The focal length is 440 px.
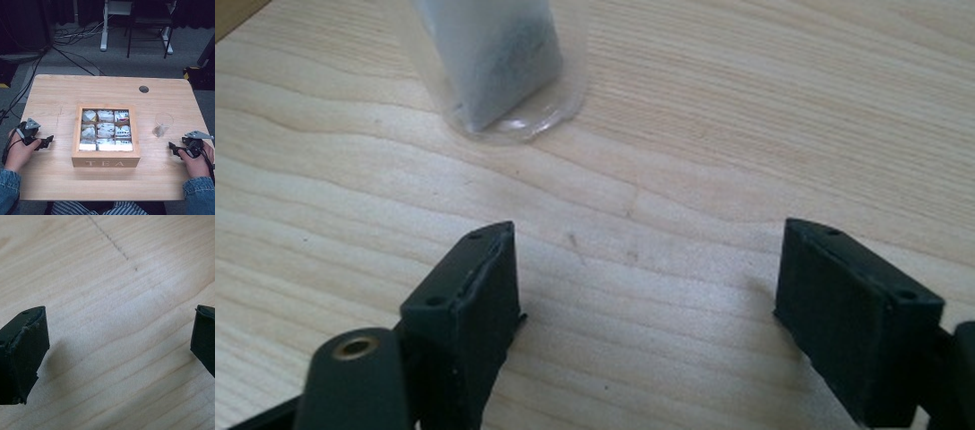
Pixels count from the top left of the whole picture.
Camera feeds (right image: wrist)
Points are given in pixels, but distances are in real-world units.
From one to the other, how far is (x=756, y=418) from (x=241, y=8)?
0.22 metres

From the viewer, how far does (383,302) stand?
0.362ft

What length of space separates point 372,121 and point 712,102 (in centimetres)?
10.9

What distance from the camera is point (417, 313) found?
6.2cm

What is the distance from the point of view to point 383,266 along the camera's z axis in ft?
0.38

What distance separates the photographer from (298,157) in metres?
0.13

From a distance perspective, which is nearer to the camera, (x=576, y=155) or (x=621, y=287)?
(x=621, y=287)

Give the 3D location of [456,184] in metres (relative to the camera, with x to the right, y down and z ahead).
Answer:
(-0.040, -0.009, 0.128)

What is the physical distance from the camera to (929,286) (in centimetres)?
10.7

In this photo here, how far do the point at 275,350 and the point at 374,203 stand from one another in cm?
4.3

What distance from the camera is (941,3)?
164 mm

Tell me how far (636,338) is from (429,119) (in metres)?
0.09

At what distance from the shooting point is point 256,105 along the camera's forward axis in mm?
146

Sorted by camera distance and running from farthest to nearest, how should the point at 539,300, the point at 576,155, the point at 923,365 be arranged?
1. the point at 576,155
2. the point at 539,300
3. the point at 923,365

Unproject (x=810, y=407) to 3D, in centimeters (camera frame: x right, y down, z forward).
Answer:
(4.8, 4.3, 9.4)

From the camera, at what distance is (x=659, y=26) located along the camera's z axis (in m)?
0.16

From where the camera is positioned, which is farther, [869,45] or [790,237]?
[869,45]
